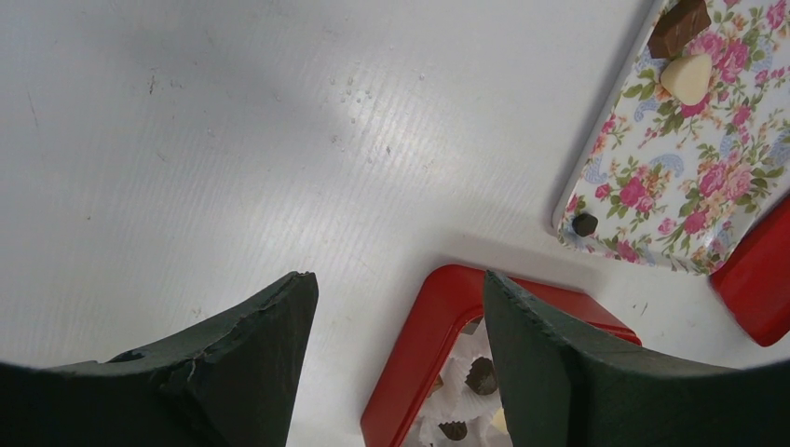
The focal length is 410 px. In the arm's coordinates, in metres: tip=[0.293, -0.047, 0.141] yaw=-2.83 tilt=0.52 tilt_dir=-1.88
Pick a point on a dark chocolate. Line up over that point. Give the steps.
Dark chocolate: at (684, 22)
Spot straight below the gripper: (336, 173)
Error right in the image: about 0.229 m
Error up in the image: about 0.087 m
Image right, in the arm's axes = (cos(yaw), sin(yaw)) = (cos(-2.83), sin(-2.83)) = (-0.952, -0.307)
Image up, in the arm's axes = (-sin(yaw), cos(yaw)) = (0.307, -0.952)
Move = error right * image right + error up * image up = 0.229 * (-0.952, -0.307) + 0.087 * (0.307, -0.952) = (-0.191, -0.153) m
New position = tip + move = (0.293, -0.047) + (-0.191, -0.153) = (0.102, -0.200) m
Length of the move = sqrt((-0.191)^2 + (-0.153)^2) = 0.245 m
Lined up before the move (within 0.02 m)? 0.245 >= 0.02, so no
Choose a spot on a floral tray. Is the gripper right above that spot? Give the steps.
Floral tray: at (681, 177)
Spot straight below the gripper: (336, 173)
Error right in the image: about 0.285 m
Error up in the image: about -0.028 m
Image right, in the arm's axes = (cos(yaw), sin(yaw)) = (cos(-2.83), sin(-2.83)) = (-0.952, -0.307)
Image up, in the arm's axes = (-sin(yaw), cos(yaw)) = (0.307, -0.952)
Move = error right * image right + error up * image up = 0.285 * (-0.952, -0.307) + (-0.028) * (0.307, -0.952) = (-0.280, -0.061) m
New position = tip + move = (0.293, -0.047) + (-0.280, -0.061) = (0.013, -0.108) m
Length of the move = sqrt((-0.280)^2 + (-0.061)^2) = 0.287 m
Lined up (within 0.02 m)? 0.287 >= 0.02, so no
